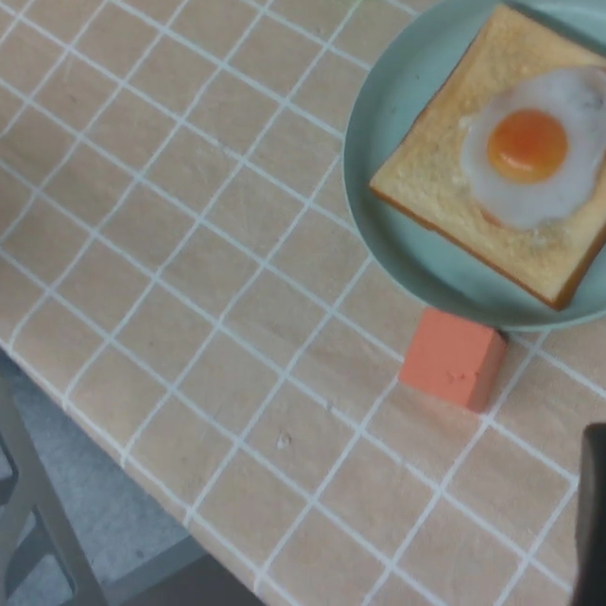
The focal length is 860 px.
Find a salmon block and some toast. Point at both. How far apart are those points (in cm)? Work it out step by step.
Salmon block: at (456, 349), depth ≈ 37.8 cm
Toast: at (540, 257), depth ≈ 39.6 cm
Difference across the image ≈ 5.7 cm
Depth difference = 39.6 - 37.8 = 1.8 cm
Total distance = sqrt(difference across the image^2 + depth difference^2) = sqrt(5.7^2 + 1.8^2) = 6.0 cm
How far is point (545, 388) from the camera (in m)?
0.395
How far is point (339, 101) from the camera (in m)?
0.470
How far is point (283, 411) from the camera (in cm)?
42.6
